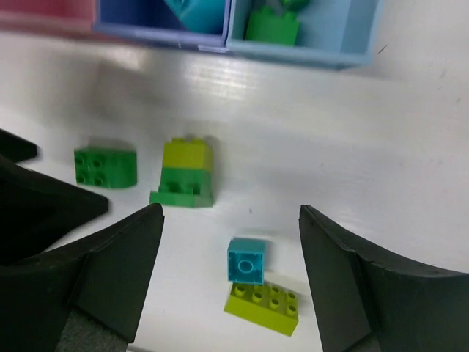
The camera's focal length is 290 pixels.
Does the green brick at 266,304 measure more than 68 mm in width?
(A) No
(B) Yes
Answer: (A) No
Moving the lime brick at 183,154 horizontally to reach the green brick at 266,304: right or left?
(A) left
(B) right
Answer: (B) right
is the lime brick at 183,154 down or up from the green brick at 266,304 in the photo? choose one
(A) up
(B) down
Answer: (A) up
